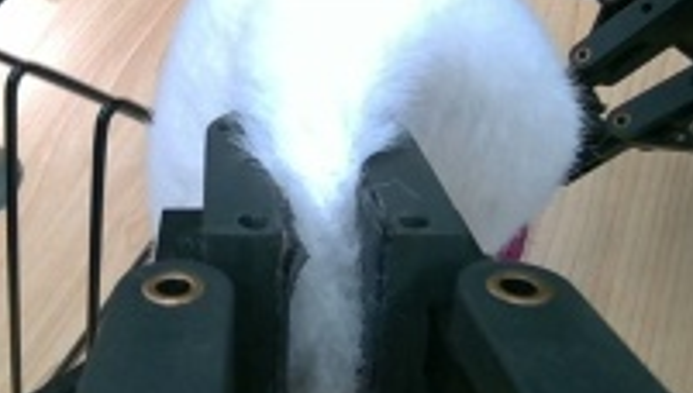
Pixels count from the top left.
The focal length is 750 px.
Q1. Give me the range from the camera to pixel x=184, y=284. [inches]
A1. 2.9 in.

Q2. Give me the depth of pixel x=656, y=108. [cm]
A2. 23.7 cm.

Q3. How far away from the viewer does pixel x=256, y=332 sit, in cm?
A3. 8.1 cm.

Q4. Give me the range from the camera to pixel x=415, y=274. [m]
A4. 0.081 m.

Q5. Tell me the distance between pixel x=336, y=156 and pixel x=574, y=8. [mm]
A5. 382 mm.

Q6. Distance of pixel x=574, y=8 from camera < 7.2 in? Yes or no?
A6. No.

